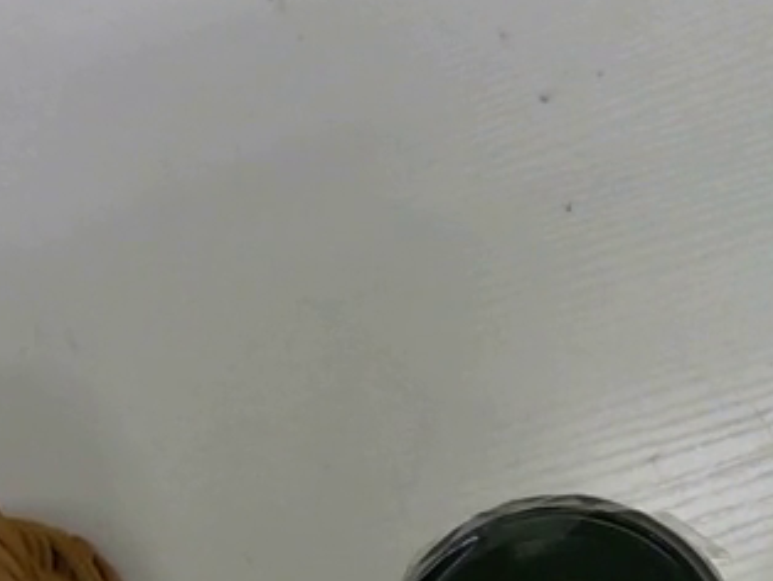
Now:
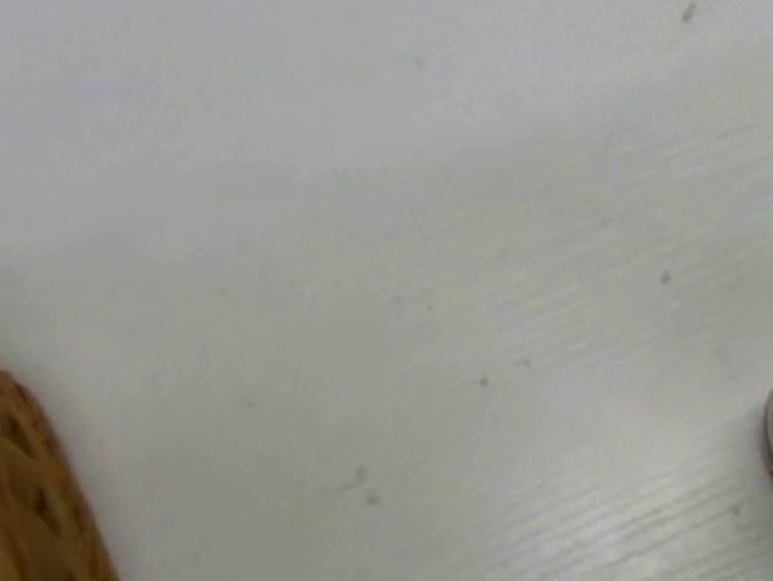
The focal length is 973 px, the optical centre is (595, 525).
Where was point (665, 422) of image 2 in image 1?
out of view
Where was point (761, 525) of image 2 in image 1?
out of view
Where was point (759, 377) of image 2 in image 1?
out of view
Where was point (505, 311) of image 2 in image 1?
hidden
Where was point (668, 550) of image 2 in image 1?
out of view
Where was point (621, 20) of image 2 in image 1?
out of view
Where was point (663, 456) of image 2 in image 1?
out of view
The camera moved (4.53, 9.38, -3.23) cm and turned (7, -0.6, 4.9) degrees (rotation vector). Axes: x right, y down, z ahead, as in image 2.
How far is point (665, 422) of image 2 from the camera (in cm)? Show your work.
Match in image 1: out of view, so can't triangulate
Estimated depth: about 27.6 cm
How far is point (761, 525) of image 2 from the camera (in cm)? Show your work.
Match in image 1: out of view, so can't triangulate
Estimated depth: about 26.8 cm
